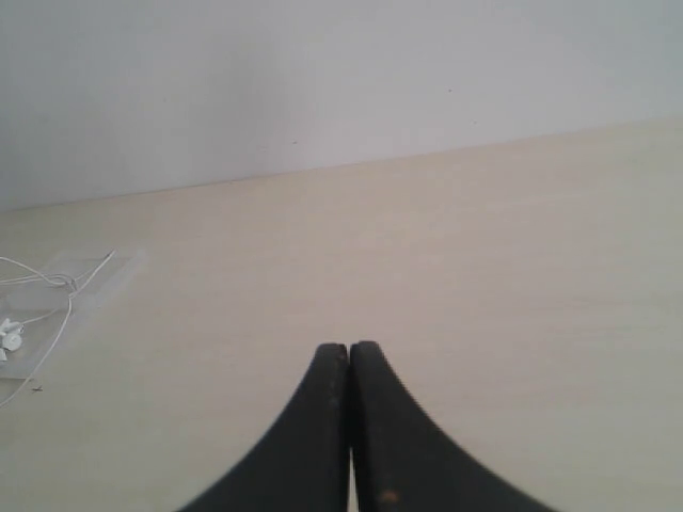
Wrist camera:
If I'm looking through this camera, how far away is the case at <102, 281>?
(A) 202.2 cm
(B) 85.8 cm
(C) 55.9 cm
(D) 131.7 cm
(C) 55.9 cm
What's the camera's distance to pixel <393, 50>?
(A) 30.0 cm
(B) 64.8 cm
(B) 64.8 cm
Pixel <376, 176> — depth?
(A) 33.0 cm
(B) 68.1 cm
(B) 68.1 cm
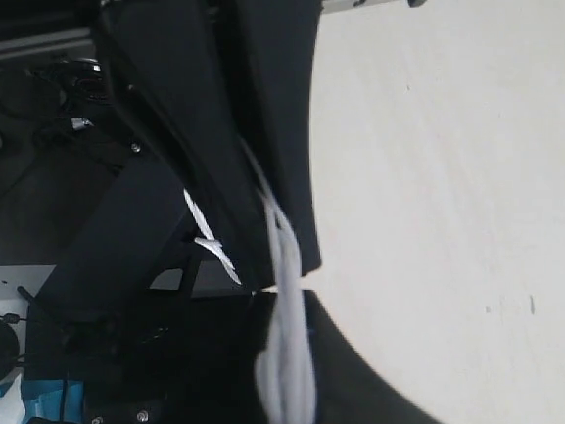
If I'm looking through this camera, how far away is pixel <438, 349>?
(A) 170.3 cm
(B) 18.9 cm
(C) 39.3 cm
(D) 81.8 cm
(C) 39.3 cm
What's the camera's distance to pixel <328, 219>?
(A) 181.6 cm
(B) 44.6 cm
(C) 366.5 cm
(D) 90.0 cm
(B) 44.6 cm
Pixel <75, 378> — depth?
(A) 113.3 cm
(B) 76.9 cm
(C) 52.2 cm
(C) 52.2 cm
